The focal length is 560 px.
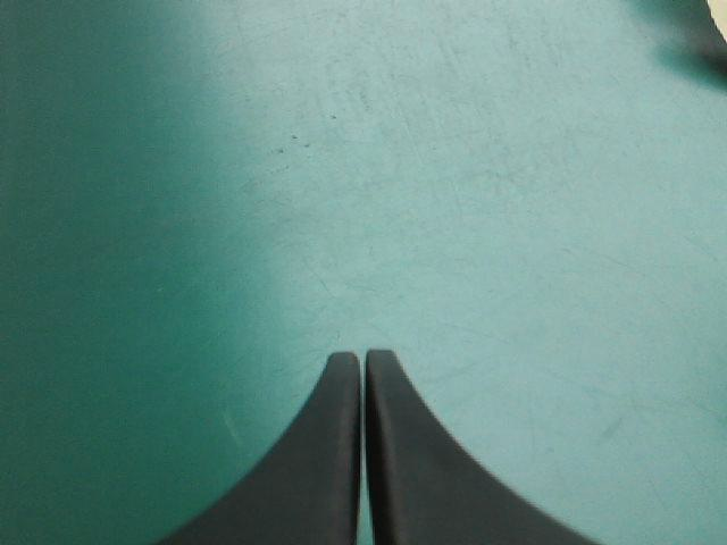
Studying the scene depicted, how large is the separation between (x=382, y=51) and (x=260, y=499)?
13.95 inches

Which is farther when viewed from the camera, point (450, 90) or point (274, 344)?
point (450, 90)

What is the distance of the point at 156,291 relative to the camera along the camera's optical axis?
0.977 ft

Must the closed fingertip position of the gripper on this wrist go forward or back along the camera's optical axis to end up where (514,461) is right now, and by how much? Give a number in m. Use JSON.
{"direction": "forward", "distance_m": 0.142}

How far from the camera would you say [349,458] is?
0.078 m

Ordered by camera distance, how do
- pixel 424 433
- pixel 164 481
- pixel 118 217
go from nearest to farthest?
pixel 424 433
pixel 164 481
pixel 118 217

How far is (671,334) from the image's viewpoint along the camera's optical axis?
29.3cm

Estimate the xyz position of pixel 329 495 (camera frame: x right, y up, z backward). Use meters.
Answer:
(-0.003, -0.030, -0.068)

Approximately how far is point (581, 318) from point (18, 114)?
350 millimetres

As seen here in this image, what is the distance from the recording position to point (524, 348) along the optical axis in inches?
11.34

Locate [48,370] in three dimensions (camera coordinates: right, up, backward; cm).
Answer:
(-15.1, -6.1, -27.6)

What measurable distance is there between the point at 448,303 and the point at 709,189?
0.176 metres

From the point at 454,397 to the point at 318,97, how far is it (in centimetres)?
20.5

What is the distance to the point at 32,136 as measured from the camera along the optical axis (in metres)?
0.341

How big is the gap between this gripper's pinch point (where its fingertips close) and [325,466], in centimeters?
4.6

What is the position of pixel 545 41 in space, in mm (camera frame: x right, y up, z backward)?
(128, 140, -389)

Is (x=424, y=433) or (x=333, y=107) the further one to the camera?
(x=333, y=107)

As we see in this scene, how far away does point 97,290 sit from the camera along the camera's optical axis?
0.297 metres

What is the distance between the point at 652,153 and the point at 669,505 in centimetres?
20.0

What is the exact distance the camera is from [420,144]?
0.346m

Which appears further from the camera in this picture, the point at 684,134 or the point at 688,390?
the point at 684,134

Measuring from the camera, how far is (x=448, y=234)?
0.318 metres

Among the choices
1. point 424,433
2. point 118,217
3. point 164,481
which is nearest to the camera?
point 424,433

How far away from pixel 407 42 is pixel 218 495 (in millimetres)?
300

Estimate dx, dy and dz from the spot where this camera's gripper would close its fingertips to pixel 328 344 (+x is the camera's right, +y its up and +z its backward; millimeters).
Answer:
(-17, -20, -166)

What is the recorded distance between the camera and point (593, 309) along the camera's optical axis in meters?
0.299

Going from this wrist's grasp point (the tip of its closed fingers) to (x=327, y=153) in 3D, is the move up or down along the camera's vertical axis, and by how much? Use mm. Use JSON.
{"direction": "up", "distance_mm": 87}
